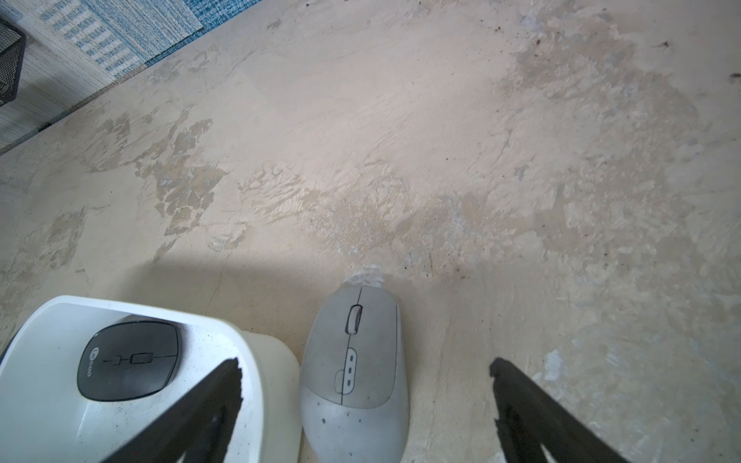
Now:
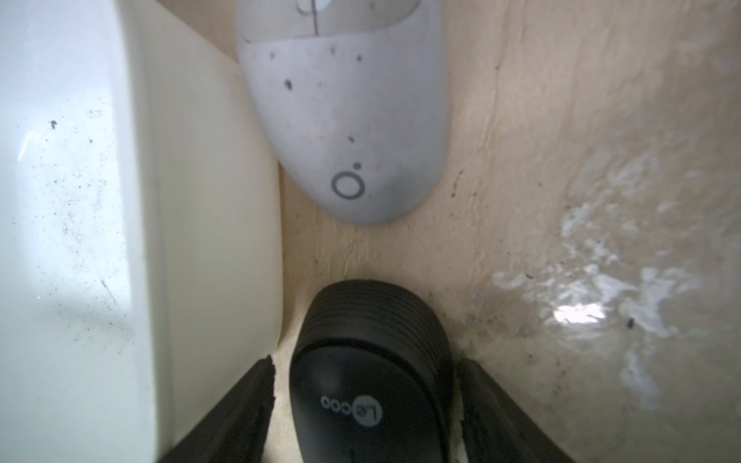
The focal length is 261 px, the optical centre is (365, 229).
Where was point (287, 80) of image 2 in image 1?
[323, 418]
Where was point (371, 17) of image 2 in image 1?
[367, 402]
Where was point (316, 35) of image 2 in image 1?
[341, 404]
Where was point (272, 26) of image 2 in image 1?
[321, 388]
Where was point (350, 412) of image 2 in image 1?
out of view
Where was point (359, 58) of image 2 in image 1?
[360, 420]
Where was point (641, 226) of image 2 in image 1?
out of view
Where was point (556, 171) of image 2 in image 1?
out of view
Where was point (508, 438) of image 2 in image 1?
on the gripper
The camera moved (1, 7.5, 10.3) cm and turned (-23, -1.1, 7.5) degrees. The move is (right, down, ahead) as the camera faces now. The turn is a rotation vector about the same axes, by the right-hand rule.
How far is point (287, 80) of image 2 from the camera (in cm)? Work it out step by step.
Same point in image 1: (323, 418)
Lens distortion: small, but non-square pixels can throw off triangulation
Estimated depth ≈ 7.2 cm
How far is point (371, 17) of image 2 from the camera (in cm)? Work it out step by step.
Same point in image 1: (367, 402)
Lens distortion: small, but non-square pixels can throw off triangulation
Estimated depth ≈ 6.5 cm
